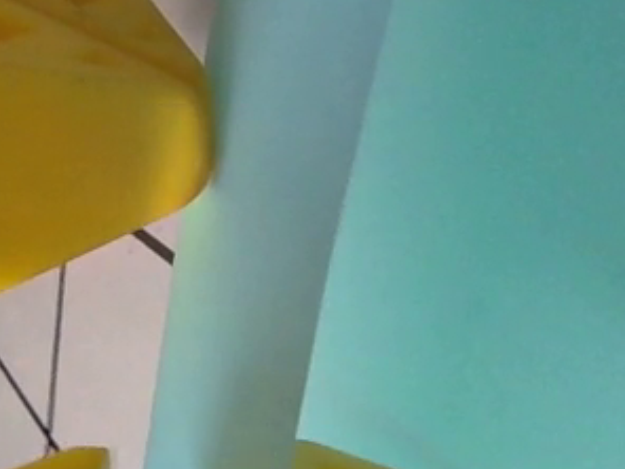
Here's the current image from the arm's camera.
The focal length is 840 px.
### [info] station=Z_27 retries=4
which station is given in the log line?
Z_27

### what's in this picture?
a close-up of a big smooth teal-green surface with a paler bluish edge, a rounded yellow object beside it, and a pale floor-like surface with dark lines behind.

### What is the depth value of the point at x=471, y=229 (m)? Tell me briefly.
0.143 meters, roughly.

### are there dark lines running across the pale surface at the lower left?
yes, a few dark lines cross it.

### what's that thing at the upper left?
a yellow object with a rounded corner

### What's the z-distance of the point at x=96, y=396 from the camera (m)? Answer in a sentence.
It's about 0.265 meters away.

